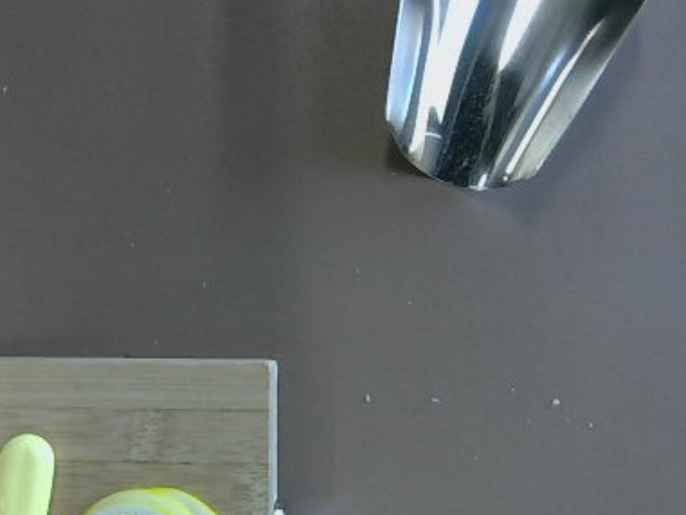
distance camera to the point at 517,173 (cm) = 34.7
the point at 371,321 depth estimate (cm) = 36.0
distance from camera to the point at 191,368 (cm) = 34.9
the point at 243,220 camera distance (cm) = 36.6
